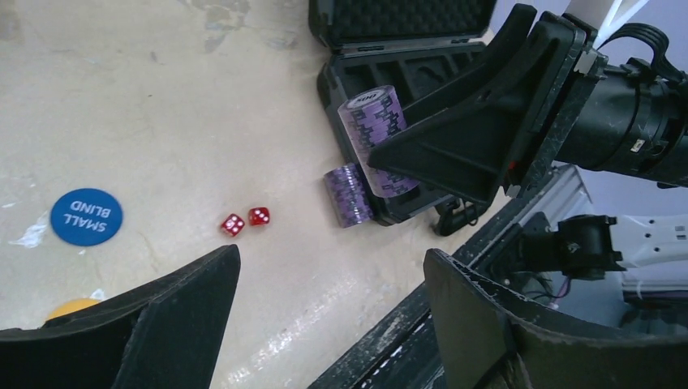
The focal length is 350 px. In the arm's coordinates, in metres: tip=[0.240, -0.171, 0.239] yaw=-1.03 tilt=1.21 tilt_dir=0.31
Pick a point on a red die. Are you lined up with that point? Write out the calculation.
Red die: pixel (259, 214)
Spot straight below the gripper: (216, 282)
Gap right in the image ≈ 0.031 m
Gap up in the image ≈ 0.067 m
Image right, in the arm's axes = (cos(yaw), sin(yaw)) = (cos(-1.03), sin(-1.03)) = (0.515, -0.857)
Image up, in the arm's axes = (-sin(yaw), cos(yaw)) = (0.857, 0.515)
Move = gap right × image right + gap up × image up = 0.031 × (0.515, -0.857) + 0.067 × (0.857, 0.515) = (0.073, 0.008) m
Goal = tip + move = (0.240, -0.171) + (0.073, 0.008) = (0.313, -0.163) m
Distance to move = √(0.073² + 0.008²) = 0.073 m
Lined up (within 0.02 m)? 0.073 ≥ 0.02, so no
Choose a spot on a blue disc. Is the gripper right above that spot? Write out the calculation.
Blue disc: pixel (87, 215)
Spot straight below the gripper: (216, 282)
Gap right in the image ≈ -0.111 m
Gap up in the image ≈ 0.050 m
Image right, in the arm's axes = (cos(yaw), sin(yaw)) = (cos(-1.03), sin(-1.03)) = (0.515, -0.857)
Image up, in the arm's axes = (-sin(yaw), cos(yaw)) = (0.857, 0.515)
Move = gap right × image right + gap up × image up = -0.111 × (0.515, -0.857) + 0.050 × (0.857, 0.515) = (-0.014, 0.121) m
Goal = tip + move = (0.240, -0.171) + (-0.014, 0.121) = (0.226, -0.050) m
Distance to move = √((-0.014)² + 0.121²) = 0.122 m
Lined up (within 0.02 m)? 0.122 ≥ 0.02, so no
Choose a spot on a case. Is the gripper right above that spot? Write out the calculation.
Case: pixel (397, 42)
Spot straight below the gripper: (216, 282)
Gap right in the image ≈ 0.182 m
Gap up in the image ≈ 0.311 m
Image right, in the arm's axes = (cos(yaw), sin(yaw)) = (cos(-1.03), sin(-1.03)) = (0.515, -0.857)
Image up, in the arm's axes = (-sin(yaw), cos(yaw)) = (0.857, 0.515)
Move = gap right × image right + gap up × image up = 0.182 × (0.515, -0.857) + 0.311 × (0.857, 0.515) = (0.360, 0.004) m
Goal = tip + move = (0.240, -0.171) + (0.360, 0.004) = (0.600, -0.167) m
Distance to move = √(0.360² + 0.004²) = 0.360 m
Lined up (within 0.02 m)? 0.360 ≥ 0.02, so no
